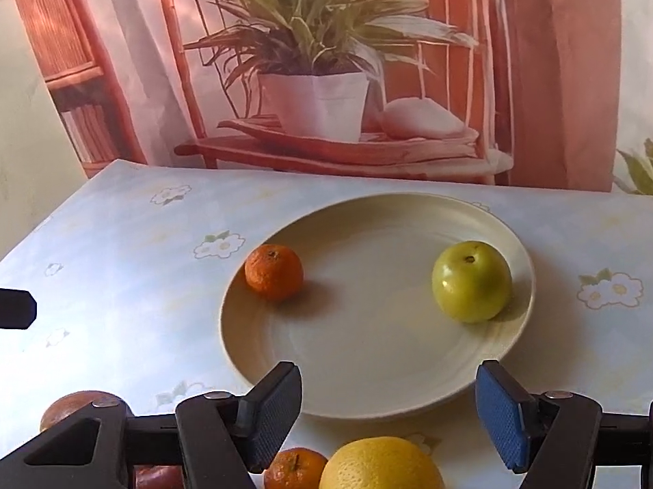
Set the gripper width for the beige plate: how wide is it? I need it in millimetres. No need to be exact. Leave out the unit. 189
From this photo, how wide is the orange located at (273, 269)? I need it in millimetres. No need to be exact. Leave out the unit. 38
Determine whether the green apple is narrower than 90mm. yes
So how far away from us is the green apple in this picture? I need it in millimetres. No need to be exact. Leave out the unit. 283
